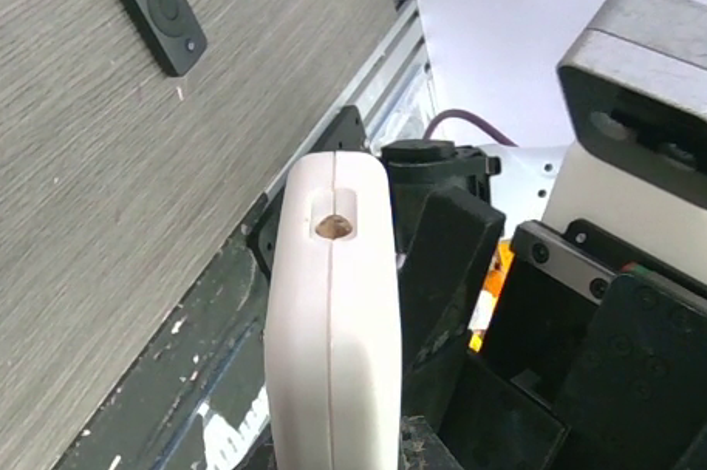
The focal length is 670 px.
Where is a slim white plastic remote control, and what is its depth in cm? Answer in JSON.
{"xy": [330, 322], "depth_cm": 7.8}
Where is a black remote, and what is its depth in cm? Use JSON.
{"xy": [153, 0], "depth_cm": 36.7}
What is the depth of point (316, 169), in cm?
10.0
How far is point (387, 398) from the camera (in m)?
0.08
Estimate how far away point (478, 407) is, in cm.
20.8
